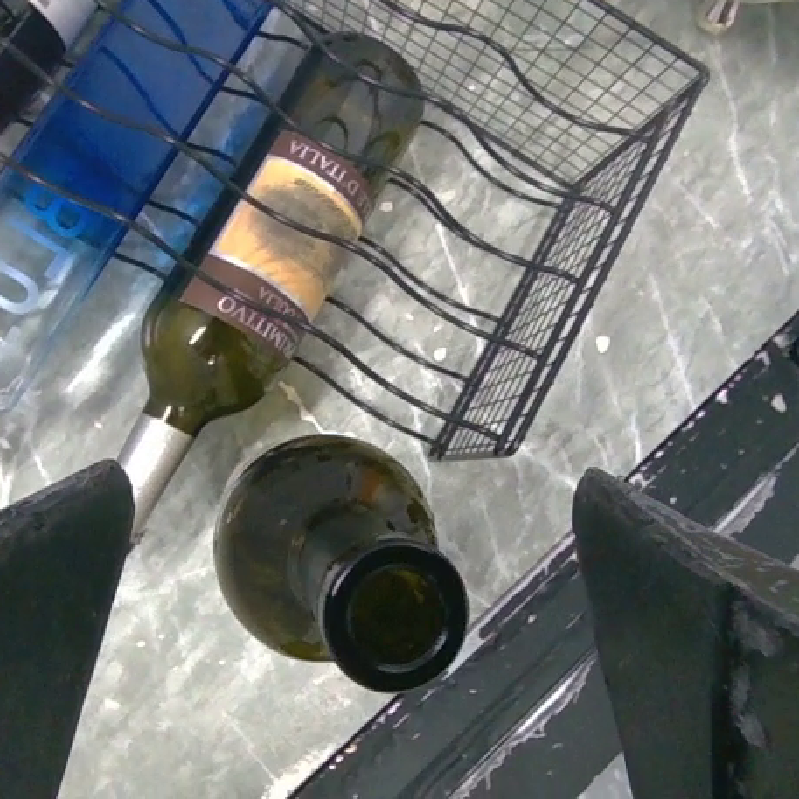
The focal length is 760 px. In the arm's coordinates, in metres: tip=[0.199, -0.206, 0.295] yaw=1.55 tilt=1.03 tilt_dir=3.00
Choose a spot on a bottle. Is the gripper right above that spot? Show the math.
Bottle: at (338, 581)
Where the gripper would land: (302, 475)
Offset right in the picture: about -0.002 m
Offset up in the picture: about -0.021 m
Picture right, in the arm's axes = (cos(yaw), sin(yaw)) = (cos(1.55), sin(1.55)) = (0.021, 1.000)
Picture up, in the arm's axes = (-sin(yaw), cos(yaw)) = (-1.000, 0.021)
Move = offset right * picture right + offset up * picture up = -0.002 * (0.021, 1.000) + (-0.021) * (-1.000, 0.021) = (0.021, -0.002) m
New position = tip + move = (0.199, -0.206) + (0.021, -0.002) = (0.220, -0.208) m
Length of the move = sqrt(0.021^2 + (-0.002)^2) = 0.021 m
Lined up (within 0.02 m)? 0.021 >= 0.02, so no
